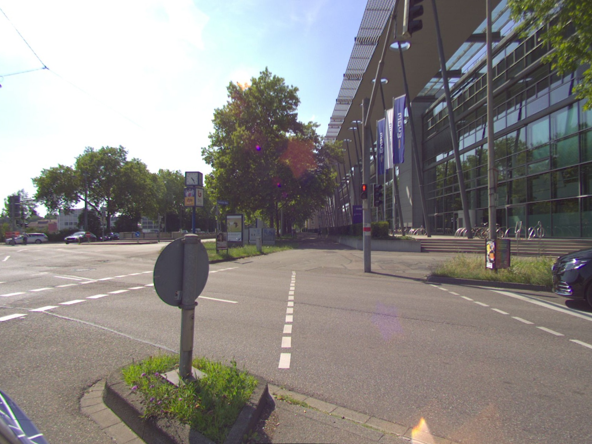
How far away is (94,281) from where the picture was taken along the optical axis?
10.9 metres

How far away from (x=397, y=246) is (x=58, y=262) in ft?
60.8

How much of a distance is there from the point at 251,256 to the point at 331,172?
2235 cm

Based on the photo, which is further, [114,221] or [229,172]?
[114,221]

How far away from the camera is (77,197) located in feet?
210

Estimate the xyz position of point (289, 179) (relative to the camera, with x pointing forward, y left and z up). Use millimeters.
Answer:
(37810, 611, 4244)

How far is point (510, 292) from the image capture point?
8894 mm

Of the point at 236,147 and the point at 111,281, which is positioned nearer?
the point at 111,281

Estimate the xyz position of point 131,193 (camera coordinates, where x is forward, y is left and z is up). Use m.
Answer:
(65.36, 29.03, 4.86)

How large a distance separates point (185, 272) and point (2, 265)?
320 inches

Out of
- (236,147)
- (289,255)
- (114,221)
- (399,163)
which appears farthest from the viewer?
(114,221)

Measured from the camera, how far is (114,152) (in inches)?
2726

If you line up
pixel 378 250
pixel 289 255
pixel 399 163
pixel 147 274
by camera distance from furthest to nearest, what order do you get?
pixel 399 163
pixel 378 250
pixel 289 255
pixel 147 274

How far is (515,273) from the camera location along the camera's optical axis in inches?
407

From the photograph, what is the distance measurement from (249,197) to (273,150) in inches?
194

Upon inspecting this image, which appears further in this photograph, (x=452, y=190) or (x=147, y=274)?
(x=452, y=190)

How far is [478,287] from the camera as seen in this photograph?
9.80 meters

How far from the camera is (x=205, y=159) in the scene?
130ft

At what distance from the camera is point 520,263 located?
1183cm

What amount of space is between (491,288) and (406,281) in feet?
7.53

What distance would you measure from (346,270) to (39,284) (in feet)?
31.9

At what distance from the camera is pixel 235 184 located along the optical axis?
1405 inches

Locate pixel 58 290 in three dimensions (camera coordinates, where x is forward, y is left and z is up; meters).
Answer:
(9.19, 5.89, -1.64)
